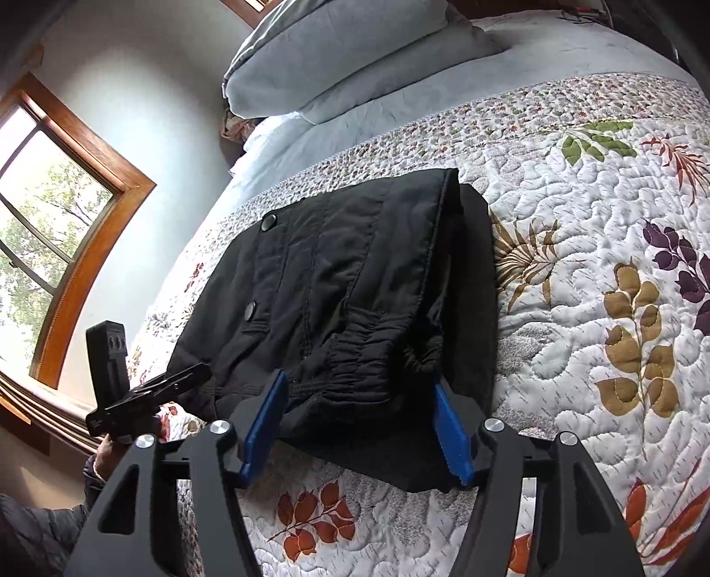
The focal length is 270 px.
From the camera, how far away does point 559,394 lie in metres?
0.110

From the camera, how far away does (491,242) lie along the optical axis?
180mm

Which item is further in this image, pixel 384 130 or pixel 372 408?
pixel 384 130

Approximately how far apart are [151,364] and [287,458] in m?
0.524

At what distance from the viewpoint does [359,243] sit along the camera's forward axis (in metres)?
0.166

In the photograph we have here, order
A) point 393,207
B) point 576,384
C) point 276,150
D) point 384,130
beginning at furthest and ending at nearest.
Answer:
point 276,150, point 384,130, point 393,207, point 576,384

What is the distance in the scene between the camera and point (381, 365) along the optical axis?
0.118m

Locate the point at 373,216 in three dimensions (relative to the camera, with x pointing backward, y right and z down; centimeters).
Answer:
(-17.0, 1.2, -5.6)

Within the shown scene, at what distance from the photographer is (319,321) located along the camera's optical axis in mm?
164

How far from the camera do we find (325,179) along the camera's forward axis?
0.470m

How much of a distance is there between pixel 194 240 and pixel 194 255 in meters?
0.155

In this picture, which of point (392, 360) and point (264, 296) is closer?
point (392, 360)

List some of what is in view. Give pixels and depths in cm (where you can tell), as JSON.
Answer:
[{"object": "grey pillows", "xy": [355, 58]}, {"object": "folded black pants", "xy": [346, 302], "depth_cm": 15.4}, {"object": "leaf-print quilt", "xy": [599, 249]}]

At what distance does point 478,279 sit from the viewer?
161 millimetres

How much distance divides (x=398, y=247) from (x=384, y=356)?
0.208ft

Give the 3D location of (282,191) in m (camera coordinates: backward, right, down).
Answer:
(-0.564, -0.165, -0.250)

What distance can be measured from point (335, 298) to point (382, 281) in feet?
0.104

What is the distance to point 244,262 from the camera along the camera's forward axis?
272 millimetres
